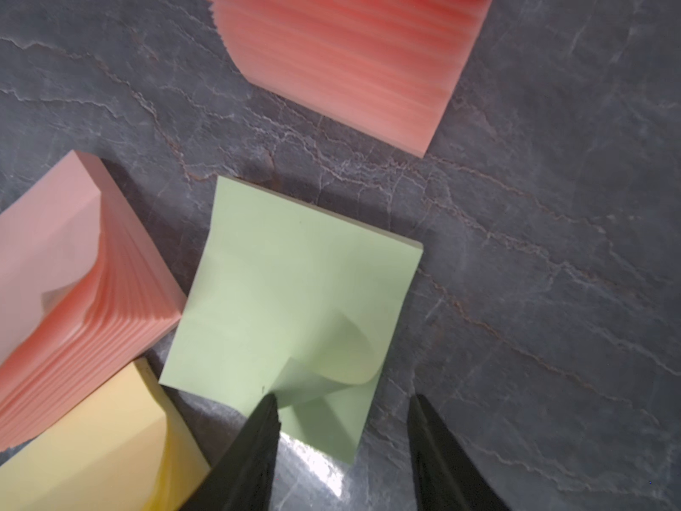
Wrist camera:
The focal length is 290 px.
Prompt: Compute the depth of pixel [510, 244] in camera coordinates. Measure in inches.
Response: 4.3 inches

Prompt: Need depth of pixel [49, 285] from the camera. Measure in inches.
Response: 4.0 inches

Prompt: Estimate depth: pixel [570, 27]. Measure in inches.
Response: 4.2 inches

Prompt: Pixel [570, 27] and pixel [510, 244]: distance (inches)?
Response: 3.1 inches

Prompt: What's the camera's distance to pixel [628, 334] (inches)?
Response: 4.1 inches

Prompt: Distance from pixel [628, 334] to pixel [49, 285] (inches)?
Response: 8.1 inches

Prompt: Estimate depth: pixel [292, 88]. Measure in inches.
Response: 4.1 inches

